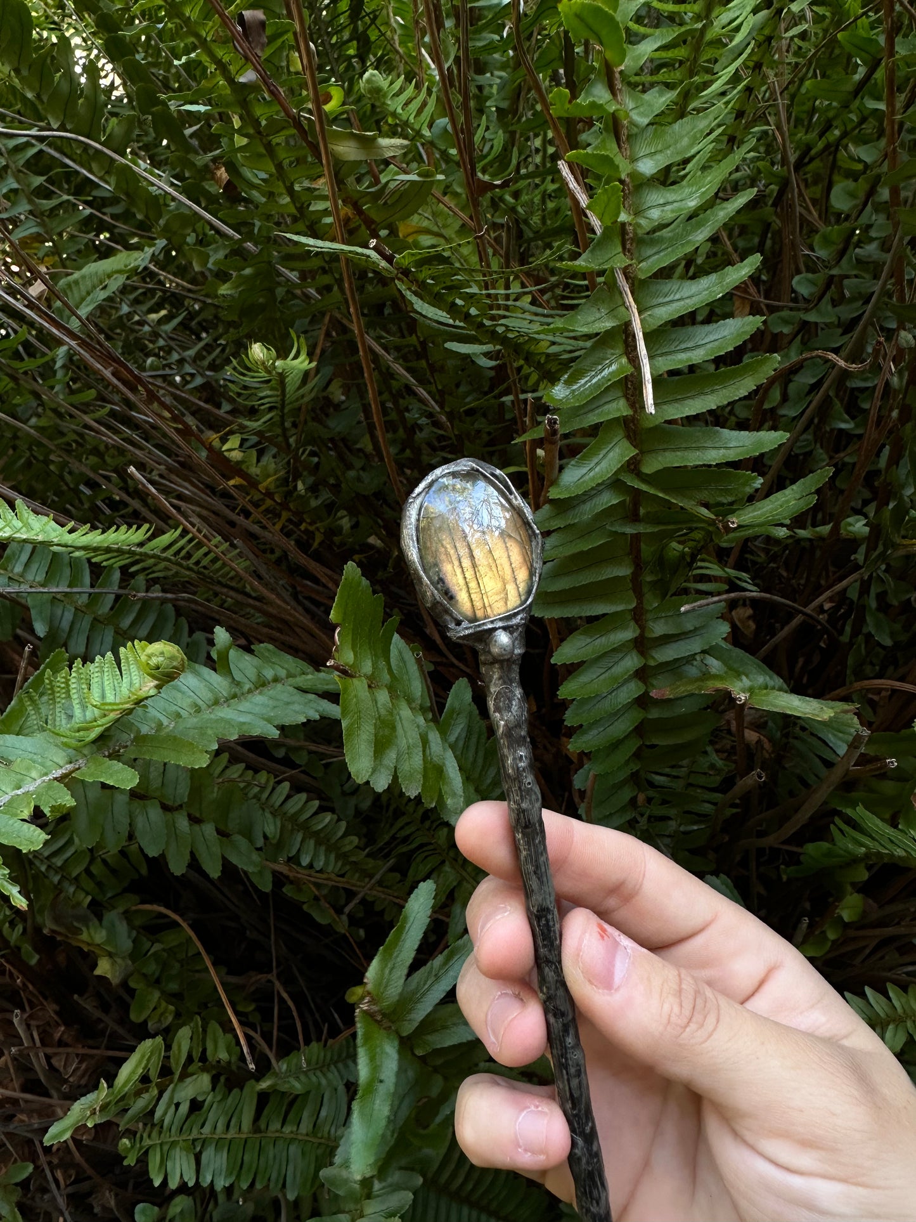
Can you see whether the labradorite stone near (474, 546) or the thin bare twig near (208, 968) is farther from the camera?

the thin bare twig

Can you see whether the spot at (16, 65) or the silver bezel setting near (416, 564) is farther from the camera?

the spot at (16, 65)

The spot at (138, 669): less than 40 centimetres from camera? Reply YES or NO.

YES

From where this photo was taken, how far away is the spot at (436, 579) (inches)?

8.5 inches

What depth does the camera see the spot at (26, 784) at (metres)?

0.231 metres

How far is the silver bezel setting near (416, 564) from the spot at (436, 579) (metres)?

0.005 metres

